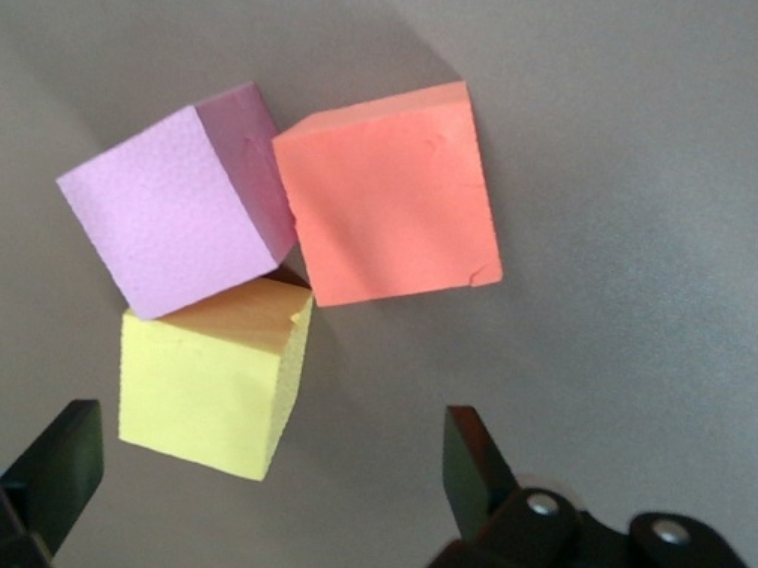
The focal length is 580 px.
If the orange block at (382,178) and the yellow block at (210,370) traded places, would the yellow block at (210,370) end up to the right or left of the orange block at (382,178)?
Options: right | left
right
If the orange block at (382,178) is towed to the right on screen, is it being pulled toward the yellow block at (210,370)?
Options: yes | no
no
